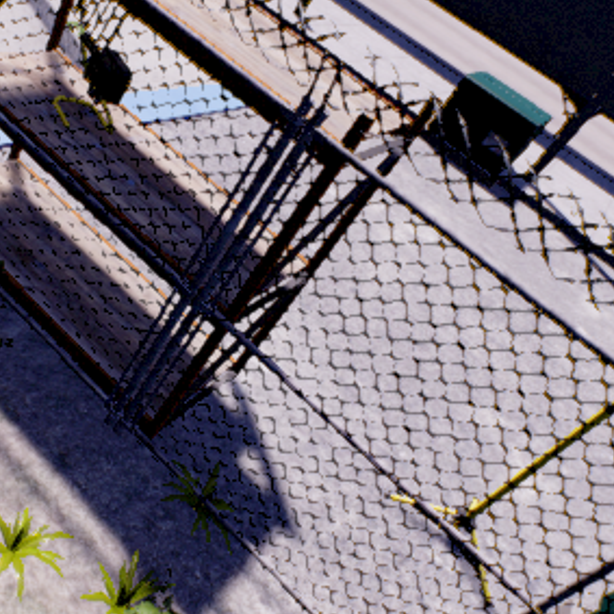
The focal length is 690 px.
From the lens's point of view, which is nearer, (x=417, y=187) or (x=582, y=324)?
(x=582, y=324)

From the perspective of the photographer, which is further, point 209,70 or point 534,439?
point 534,439

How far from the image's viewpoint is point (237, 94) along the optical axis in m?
3.03

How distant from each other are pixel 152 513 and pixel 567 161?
46.2 ft

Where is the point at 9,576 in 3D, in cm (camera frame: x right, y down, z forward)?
(-139, 126, 302)

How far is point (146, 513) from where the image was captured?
147 inches

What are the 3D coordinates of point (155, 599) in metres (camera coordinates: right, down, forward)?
(-0.78, 1.47, 3.39)

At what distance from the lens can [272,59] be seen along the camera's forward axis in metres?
3.53

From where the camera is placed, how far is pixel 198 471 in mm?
3803

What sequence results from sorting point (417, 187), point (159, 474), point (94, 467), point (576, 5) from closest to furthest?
point (94, 467) < point (159, 474) < point (417, 187) < point (576, 5)

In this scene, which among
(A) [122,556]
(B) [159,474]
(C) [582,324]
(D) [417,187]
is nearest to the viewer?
(A) [122,556]

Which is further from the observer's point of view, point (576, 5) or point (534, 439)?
point (576, 5)

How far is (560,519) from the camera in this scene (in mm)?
5997

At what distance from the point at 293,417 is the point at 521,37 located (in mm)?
13757

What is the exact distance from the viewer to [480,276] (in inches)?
352

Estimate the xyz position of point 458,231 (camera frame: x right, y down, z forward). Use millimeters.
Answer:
(1860, -988, 9733)

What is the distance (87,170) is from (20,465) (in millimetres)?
1715

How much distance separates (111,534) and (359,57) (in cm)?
1179

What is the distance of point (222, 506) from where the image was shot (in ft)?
13.0

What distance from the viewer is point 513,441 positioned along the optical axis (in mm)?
6488

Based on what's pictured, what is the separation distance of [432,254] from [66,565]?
6.29 m

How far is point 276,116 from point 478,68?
755 inches

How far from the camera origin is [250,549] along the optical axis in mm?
3817
